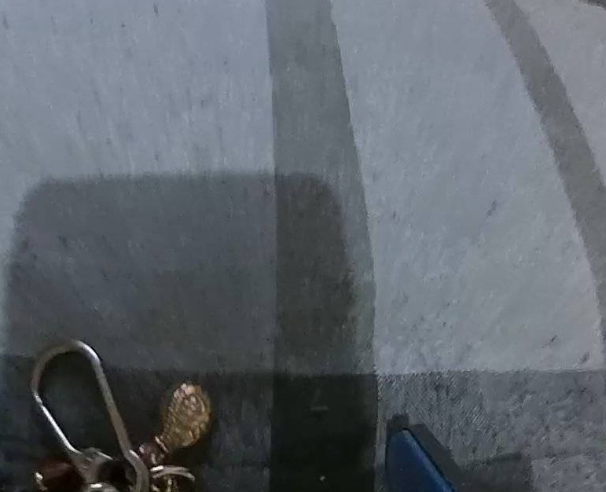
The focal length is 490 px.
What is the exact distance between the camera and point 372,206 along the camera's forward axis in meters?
0.142

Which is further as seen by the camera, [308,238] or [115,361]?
[308,238]

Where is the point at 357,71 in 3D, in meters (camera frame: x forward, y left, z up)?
(0.168, -0.022, 0.063)

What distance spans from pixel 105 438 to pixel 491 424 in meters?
0.101

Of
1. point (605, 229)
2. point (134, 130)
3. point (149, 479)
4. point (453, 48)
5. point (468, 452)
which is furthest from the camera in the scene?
point (453, 48)

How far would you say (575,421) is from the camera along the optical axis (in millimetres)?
128

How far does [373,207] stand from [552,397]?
0.080 metres

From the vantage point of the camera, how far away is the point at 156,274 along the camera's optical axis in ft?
0.391

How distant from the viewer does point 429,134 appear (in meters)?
0.162

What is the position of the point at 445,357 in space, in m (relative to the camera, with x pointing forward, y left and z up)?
(0.127, -0.040, -0.029)

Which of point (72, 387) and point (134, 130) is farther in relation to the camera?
point (134, 130)

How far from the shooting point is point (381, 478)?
0.109 metres

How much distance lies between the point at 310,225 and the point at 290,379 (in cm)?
4.3

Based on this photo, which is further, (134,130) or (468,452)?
(134,130)

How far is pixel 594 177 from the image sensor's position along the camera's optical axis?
0.178 m

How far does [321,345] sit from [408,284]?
0.031 metres

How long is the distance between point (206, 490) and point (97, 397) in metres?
0.034

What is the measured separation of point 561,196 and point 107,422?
17.1cm

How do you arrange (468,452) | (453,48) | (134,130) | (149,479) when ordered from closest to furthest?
1. (149,479)
2. (468,452)
3. (134,130)
4. (453,48)

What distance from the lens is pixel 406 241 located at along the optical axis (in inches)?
5.50

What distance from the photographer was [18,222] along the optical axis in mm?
116

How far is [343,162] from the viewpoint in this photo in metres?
0.147

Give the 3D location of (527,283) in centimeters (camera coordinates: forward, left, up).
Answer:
(14.4, -7.3, -1.0)
